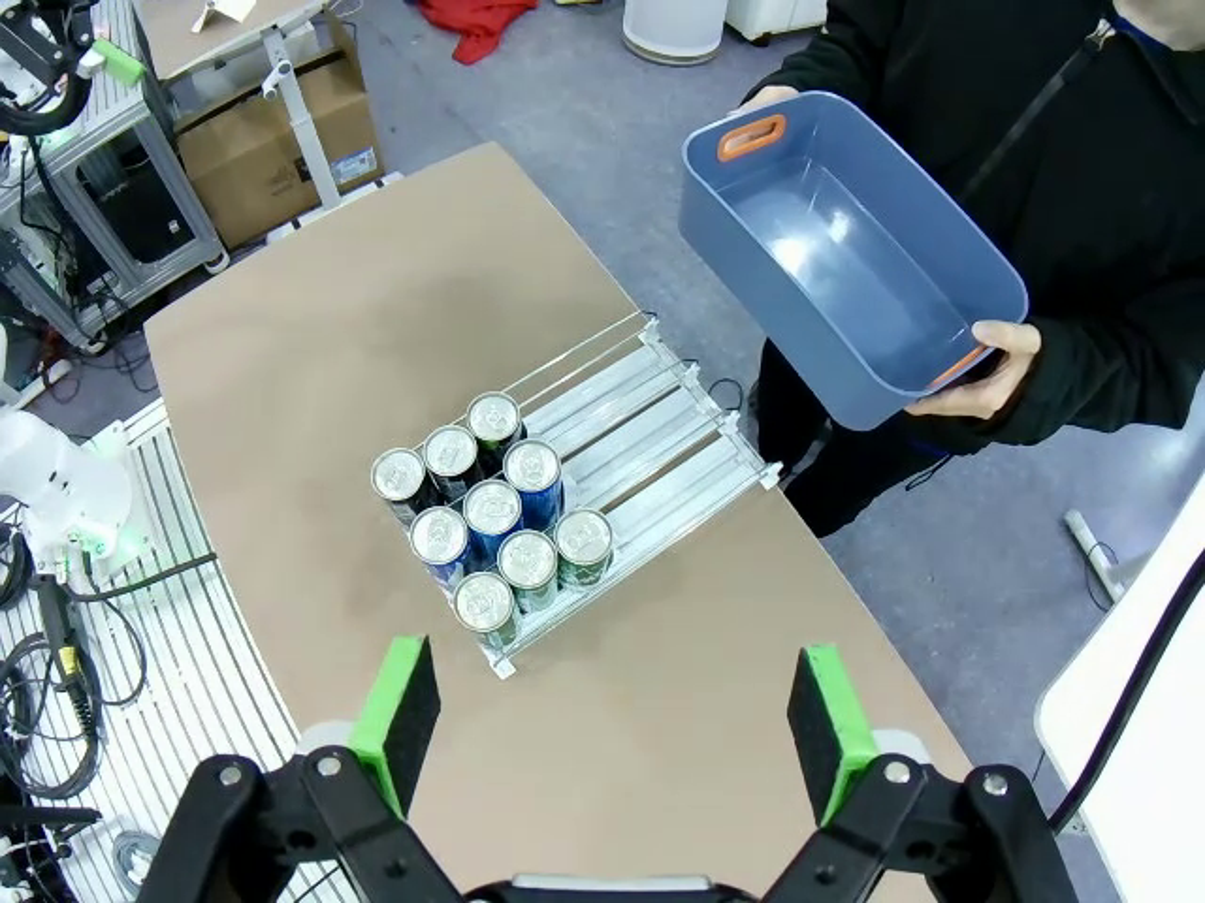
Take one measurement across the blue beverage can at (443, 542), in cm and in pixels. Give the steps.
True size ~ 4.9 cm
Edges: (424, 562), (464, 522)
Size in pixels = sqrt((464 - 424)**2 + (562 - 522)**2) = 57 px
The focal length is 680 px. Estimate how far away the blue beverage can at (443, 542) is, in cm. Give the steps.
Distance = focal length * true size / size in pixels = 680 * 4.9 / 57 = 58.5 cm
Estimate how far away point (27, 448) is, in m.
0.626
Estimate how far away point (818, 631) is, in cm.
70.0
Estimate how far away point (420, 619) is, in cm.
68.7
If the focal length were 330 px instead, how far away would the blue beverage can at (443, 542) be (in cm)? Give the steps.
Distance = focal length * true size / size in pixels = 330 * 4.9 / 57 = 28.4 cm
